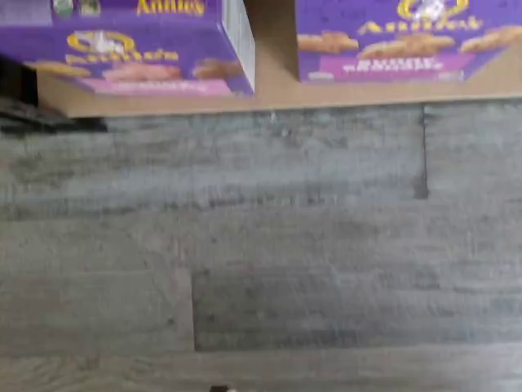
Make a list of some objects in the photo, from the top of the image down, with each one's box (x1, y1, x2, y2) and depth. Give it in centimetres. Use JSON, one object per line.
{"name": "purple snack box", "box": [0, 0, 255, 96], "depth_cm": 26.9}
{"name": "purple snack box", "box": [296, 0, 522, 82], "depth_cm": 30.2}
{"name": "brown cardboard sheet", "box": [38, 0, 522, 118], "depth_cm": 42.6}

